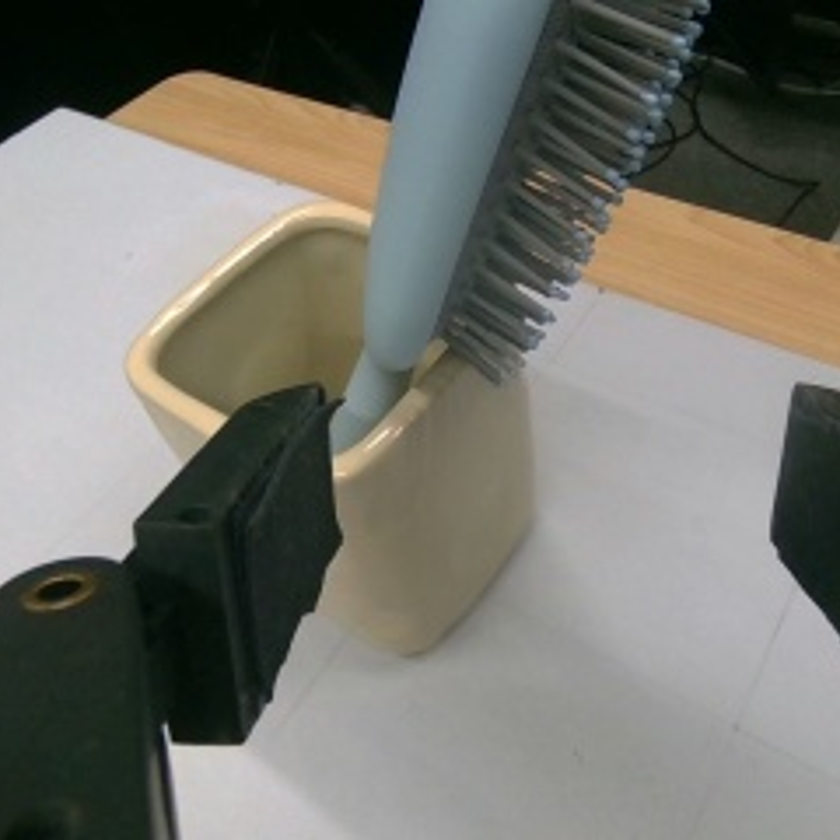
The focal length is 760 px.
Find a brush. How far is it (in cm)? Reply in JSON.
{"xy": [540, 78], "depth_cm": 13.7}
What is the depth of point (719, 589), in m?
0.25
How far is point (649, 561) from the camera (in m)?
0.26
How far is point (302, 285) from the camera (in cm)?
22.9
